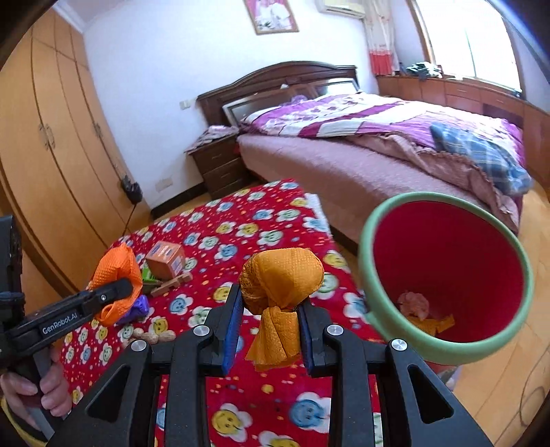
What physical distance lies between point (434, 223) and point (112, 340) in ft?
1.777

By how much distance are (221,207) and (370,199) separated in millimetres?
454

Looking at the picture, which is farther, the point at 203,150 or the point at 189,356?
the point at 203,150

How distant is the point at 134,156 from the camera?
5.486ft

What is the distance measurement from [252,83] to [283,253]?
2290 mm

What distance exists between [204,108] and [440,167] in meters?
2.009

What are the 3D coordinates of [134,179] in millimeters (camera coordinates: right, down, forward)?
(-1364, -557, 1766)

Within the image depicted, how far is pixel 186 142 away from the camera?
1.844 meters

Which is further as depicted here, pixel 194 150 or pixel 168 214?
pixel 168 214

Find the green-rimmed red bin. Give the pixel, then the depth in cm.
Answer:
[447, 275], 28.5 cm

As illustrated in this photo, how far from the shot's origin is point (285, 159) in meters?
1.064

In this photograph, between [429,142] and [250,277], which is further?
[429,142]

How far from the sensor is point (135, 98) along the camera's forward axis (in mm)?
1399

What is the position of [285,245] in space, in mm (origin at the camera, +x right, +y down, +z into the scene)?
(21, 14, 297)

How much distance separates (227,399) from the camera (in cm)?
15.1

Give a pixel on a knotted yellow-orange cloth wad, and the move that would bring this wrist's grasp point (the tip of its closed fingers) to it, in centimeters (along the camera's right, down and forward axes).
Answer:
[282, 279], offset (0.4, -1.6, -3.2)

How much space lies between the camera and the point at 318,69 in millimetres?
1931

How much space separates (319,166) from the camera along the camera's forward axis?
0.834m

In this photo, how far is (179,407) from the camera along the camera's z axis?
40 millimetres
